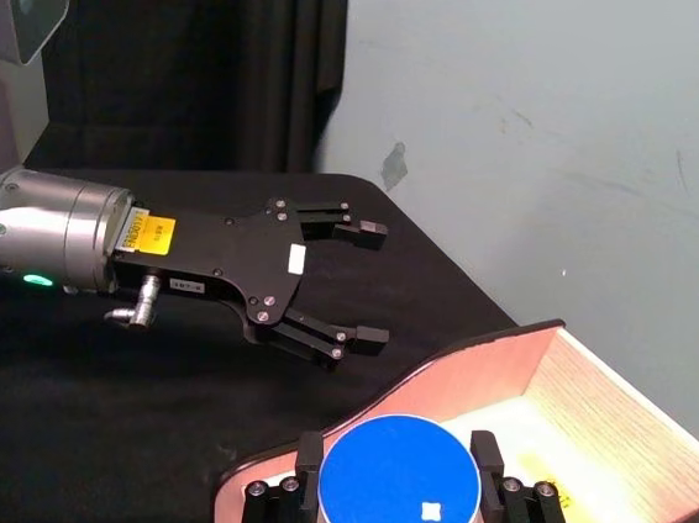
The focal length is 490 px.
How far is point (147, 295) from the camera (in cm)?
24.6
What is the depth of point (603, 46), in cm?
39.8
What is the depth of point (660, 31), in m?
0.355
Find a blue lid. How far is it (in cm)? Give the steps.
Position in the image: (398, 477)
Edges: (319, 484), (477, 479)
Size in pixels = √((477 − 319)² + (484 − 479)²) = 158 px
Physical size ≈ 4.7 cm
Distance = focal length × physical size ÷ size in pixels = 490 × 4.7 ÷ 158 = 14.6 cm
